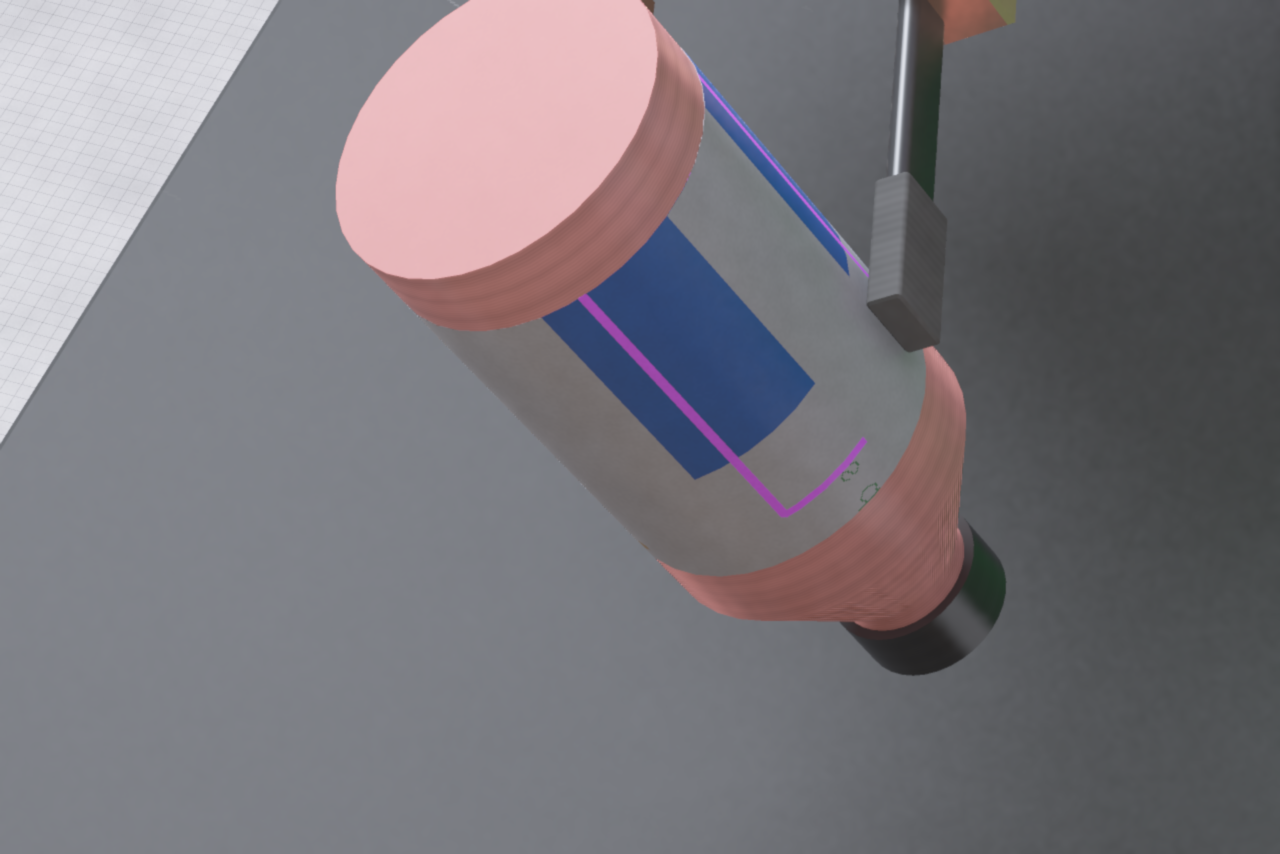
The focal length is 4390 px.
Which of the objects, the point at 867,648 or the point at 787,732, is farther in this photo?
the point at 787,732

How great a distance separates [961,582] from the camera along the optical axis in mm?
801

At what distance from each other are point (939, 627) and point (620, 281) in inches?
5.00

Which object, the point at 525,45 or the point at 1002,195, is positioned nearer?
the point at 525,45

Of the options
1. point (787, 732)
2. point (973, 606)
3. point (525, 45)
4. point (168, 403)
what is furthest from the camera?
point (168, 403)

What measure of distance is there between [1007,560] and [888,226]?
0.244 metres

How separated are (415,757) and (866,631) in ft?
0.564

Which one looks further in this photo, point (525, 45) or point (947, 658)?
point (947, 658)

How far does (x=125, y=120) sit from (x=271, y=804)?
128.4 centimetres

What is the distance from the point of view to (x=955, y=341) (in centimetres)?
103.5

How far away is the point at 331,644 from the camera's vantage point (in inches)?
38.21

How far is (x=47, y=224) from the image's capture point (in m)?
2.139

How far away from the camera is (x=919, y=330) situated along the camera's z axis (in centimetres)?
75.3

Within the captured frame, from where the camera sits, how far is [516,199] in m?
0.703

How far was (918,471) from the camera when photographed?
0.760 metres

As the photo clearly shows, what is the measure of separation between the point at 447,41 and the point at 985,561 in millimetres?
149

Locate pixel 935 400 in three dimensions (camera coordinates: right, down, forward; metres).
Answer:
(0.051, -0.005, 0.765)

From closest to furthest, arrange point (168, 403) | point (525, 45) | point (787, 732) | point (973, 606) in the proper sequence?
point (525, 45) < point (973, 606) < point (787, 732) < point (168, 403)

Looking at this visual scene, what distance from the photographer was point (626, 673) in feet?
3.167

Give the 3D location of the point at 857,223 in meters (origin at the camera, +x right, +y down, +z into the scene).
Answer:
(0.053, -0.049, 1.062)

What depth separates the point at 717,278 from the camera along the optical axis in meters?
0.716

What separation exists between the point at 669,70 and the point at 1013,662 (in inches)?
11.55

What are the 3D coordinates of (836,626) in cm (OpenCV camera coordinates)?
(4.4, 4.4, 97.5)
